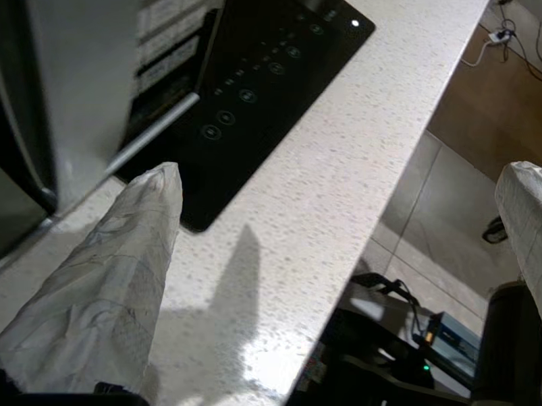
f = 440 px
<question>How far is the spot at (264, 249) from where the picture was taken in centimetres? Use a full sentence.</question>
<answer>The distance from the camera to the spot at (264, 249) comes out to 30.8 cm.</answer>
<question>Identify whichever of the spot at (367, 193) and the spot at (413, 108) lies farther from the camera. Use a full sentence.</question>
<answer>Of the two, the spot at (367, 193) and the spot at (413, 108), the farther is the spot at (413, 108).</answer>
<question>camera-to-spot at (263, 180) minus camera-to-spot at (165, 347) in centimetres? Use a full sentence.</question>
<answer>The spot at (263, 180) is more remote from the camera than the spot at (165, 347) by 7.2 cm.</answer>
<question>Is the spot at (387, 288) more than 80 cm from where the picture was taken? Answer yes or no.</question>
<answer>Yes.</answer>
